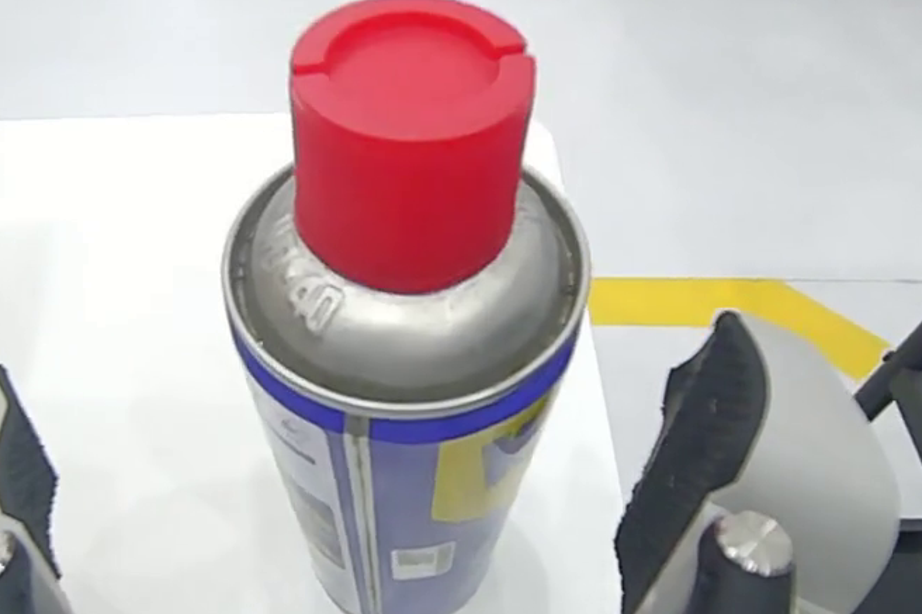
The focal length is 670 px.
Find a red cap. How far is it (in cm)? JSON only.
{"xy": [405, 138], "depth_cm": 8.1}
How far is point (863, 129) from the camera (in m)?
1.260
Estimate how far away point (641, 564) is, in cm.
9.3
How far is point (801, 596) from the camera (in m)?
0.077
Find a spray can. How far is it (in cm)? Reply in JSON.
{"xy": [405, 380], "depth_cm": 10.2}
